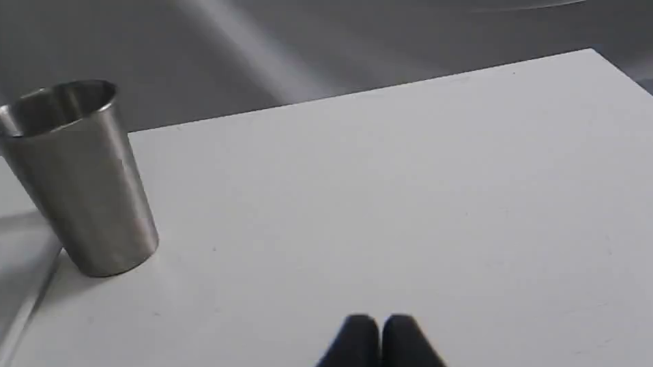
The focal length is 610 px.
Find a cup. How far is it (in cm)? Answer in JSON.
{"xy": [77, 178], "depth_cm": 40.9}
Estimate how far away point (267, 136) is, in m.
0.640
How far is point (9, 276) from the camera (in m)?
0.470
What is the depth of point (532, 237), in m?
0.434
